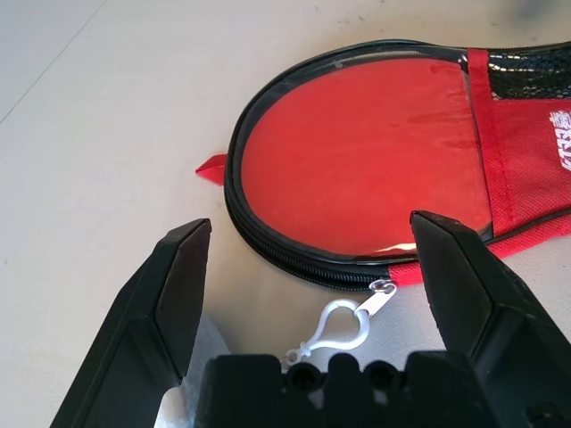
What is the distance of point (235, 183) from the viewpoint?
22.0cm

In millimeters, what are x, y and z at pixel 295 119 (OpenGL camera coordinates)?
(7, 64, -233)

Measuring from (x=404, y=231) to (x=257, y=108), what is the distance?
5.02 inches

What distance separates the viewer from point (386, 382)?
0.063 metres

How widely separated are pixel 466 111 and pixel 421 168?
48 millimetres

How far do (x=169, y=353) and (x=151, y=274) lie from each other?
20 millimetres

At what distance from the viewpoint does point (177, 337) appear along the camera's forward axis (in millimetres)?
88

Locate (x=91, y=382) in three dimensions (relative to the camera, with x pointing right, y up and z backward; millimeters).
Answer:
(-35, -30, -63)

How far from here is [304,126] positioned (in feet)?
0.751

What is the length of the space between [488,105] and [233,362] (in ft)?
0.694

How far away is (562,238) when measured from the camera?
17.3 cm

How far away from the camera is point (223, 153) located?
0.250 meters

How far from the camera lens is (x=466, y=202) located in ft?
0.599

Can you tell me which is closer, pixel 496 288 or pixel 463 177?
pixel 496 288

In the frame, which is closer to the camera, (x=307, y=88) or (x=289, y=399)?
(x=289, y=399)

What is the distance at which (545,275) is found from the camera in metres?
0.167

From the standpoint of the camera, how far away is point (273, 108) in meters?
0.242

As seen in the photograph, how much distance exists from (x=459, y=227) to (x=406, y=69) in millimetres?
166

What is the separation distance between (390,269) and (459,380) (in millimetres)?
114

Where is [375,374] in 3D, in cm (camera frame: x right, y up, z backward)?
(1.6, -2.9, -6.3)

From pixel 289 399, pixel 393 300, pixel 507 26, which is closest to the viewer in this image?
pixel 289 399

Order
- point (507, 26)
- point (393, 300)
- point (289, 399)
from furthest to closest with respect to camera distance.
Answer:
point (507, 26) > point (393, 300) > point (289, 399)
